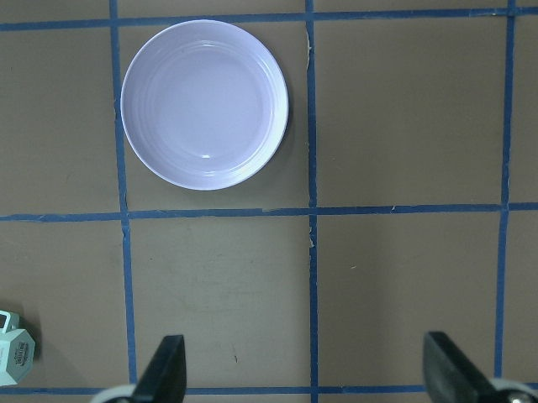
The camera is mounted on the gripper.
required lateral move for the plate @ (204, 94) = Left.
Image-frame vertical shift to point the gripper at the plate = Up.
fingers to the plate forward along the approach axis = 0.35 m.
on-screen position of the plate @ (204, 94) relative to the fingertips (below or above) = Above.
